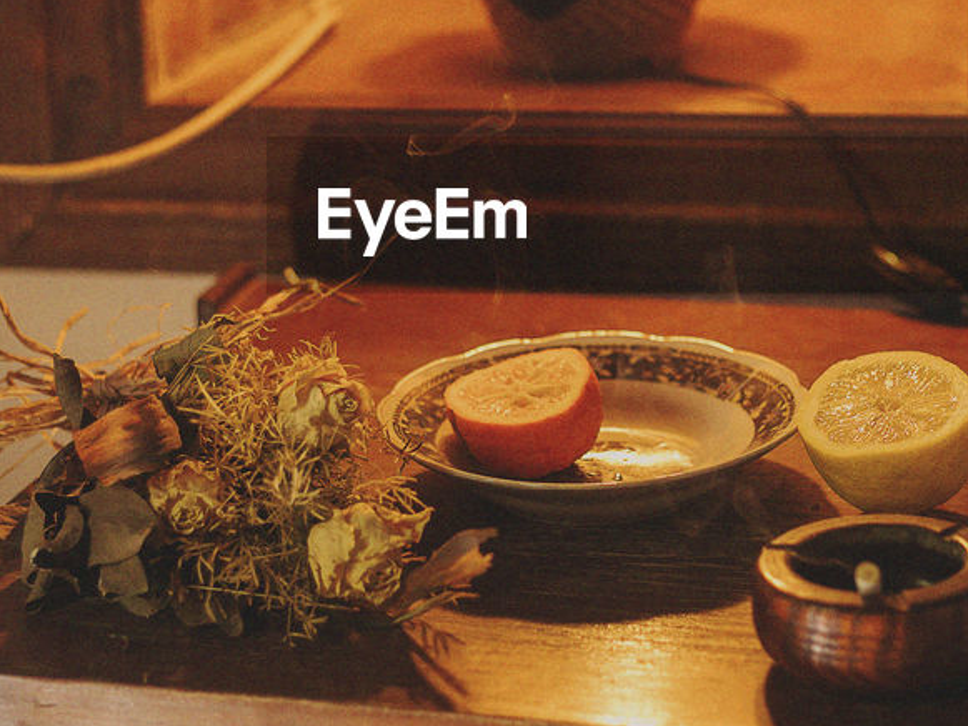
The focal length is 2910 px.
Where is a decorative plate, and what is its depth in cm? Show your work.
Position in the image: (640, 422)
Opposite edges: (389, 438), (790, 413)
Span in pixels = √((790 − 389)² + (438 − 413)²) = 402 px
Physical span ≈ 18.1 cm
Distance = focal length × physical span / span in pixels = 2910 × 18.1 / 402 = 131.0 cm
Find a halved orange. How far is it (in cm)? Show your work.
Position in the image: (527, 410)
Opposite edges: (455, 428), (600, 397)
Span in pixels = √((600 − 455)² + (428 − 397)²) = 148 px
Physical span ≈ 6.4 cm
Distance = focal length × physical span / span in pixels = 2910 × 6.4 / 148 = 125.8 cm
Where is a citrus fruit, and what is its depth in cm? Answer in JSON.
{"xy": [892, 430], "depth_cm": 122.7}
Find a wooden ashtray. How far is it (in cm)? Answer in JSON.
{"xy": [882, 600], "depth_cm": 107.9}
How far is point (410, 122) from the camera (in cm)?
164.8
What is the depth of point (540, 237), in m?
1.630
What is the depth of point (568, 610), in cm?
118.1
